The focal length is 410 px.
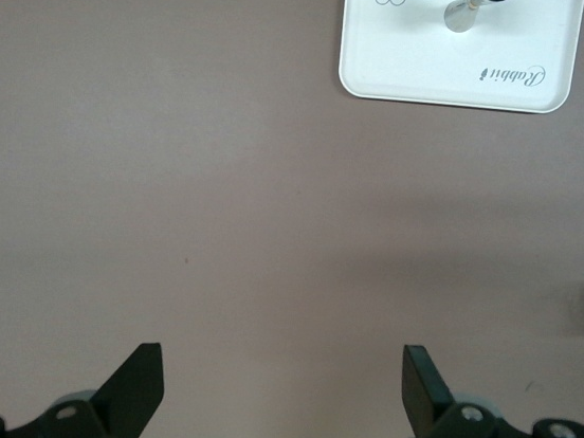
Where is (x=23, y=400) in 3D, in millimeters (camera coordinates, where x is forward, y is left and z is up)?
(627, 400, -271)

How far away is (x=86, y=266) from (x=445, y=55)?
0.575 metres

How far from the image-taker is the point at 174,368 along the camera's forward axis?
0.611 m

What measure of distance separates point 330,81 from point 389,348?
15.24 inches

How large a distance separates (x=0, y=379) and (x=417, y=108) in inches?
28.29

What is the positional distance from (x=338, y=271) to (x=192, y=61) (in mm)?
347

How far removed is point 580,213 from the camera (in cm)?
55.7

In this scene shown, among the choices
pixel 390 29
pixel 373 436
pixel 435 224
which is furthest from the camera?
pixel 373 436

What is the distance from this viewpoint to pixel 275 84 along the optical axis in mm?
547

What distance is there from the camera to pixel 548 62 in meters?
0.527

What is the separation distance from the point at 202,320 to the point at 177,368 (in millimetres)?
86

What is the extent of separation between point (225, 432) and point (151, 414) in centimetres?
54.5

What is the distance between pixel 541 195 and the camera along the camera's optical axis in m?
0.555

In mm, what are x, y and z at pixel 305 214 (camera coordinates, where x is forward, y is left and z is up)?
(571, -19, 7)

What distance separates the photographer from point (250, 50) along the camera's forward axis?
1.777 ft

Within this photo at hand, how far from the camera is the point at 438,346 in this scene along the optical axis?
59.2cm

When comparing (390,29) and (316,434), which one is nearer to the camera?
(390,29)

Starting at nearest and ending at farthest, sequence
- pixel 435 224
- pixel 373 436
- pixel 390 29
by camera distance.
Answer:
pixel 390 29 → pixel 435 224 → pixel 373 436

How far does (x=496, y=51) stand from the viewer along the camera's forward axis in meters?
0.529

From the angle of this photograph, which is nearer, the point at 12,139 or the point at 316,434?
the point at 12,139

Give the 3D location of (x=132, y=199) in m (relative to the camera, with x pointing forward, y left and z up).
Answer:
(0.576, 0.220, 0.027)

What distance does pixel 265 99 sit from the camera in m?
0.551
